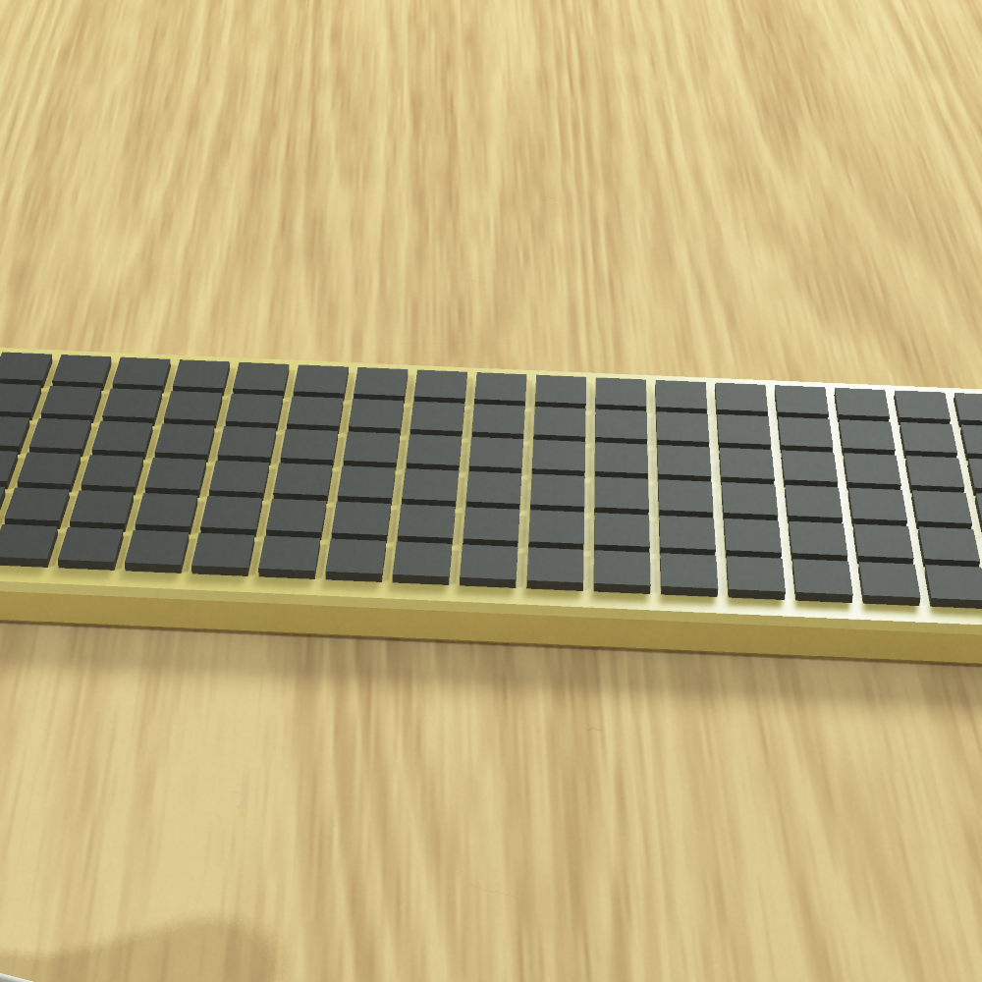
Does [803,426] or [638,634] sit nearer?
[638,634]

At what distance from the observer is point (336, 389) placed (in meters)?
0.794

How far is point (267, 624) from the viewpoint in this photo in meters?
0.713

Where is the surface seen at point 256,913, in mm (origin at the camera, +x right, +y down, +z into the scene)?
(-58, 104, 623)

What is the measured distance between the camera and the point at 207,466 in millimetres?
762

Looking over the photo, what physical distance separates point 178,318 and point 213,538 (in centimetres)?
15.6

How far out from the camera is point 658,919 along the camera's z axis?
2.052ft

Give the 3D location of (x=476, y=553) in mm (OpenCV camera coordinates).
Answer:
(-4, 18, 723)

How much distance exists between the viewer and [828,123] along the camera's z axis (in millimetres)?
1001

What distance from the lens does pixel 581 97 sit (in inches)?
39.92

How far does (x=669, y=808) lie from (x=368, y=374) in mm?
205

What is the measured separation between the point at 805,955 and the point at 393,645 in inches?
6.27

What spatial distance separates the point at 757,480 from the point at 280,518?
14.4 centimetres

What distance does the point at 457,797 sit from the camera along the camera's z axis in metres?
0.661

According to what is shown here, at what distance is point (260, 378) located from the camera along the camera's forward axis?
79.8 centimetres

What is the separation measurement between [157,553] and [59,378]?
0.334 feet

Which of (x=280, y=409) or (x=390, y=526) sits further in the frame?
(x=280, y=409)

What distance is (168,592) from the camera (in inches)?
27.95

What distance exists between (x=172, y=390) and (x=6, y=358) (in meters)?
0.055

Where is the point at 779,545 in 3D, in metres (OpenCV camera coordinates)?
(0.083, 0.016, 0.730)

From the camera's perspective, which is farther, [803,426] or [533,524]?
[803,426]
